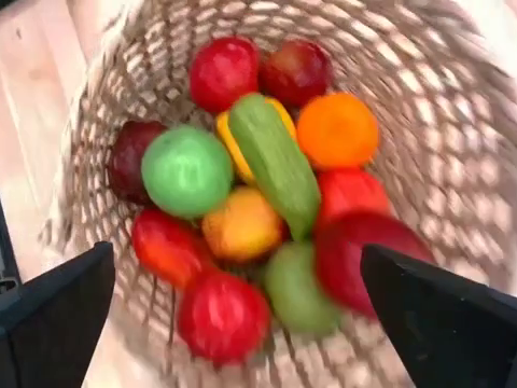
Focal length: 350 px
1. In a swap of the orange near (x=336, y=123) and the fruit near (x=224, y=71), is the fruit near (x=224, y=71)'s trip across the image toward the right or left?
right
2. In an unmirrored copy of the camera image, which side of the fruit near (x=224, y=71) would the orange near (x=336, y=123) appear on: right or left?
right
